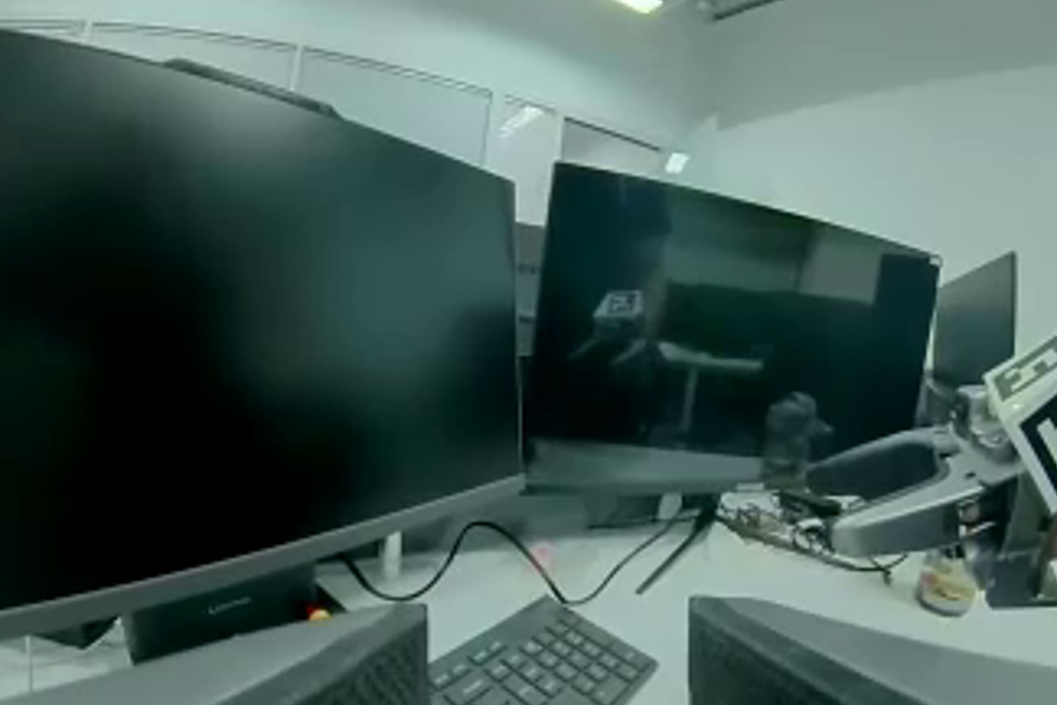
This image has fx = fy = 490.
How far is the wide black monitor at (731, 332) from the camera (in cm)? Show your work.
True size: about 35.8 cm
Opposite edges: (711, 489), (748, 204)
Size in pixels = sqrt((748 - 711)^2 + (489 - 204)^2) = 287 px
Depth = focal length * true size / size in pixels = 490 * 35.8 / 287 = 61.1 cm
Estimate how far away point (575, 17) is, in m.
3.083
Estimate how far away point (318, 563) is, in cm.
48.7
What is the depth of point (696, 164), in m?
3.653
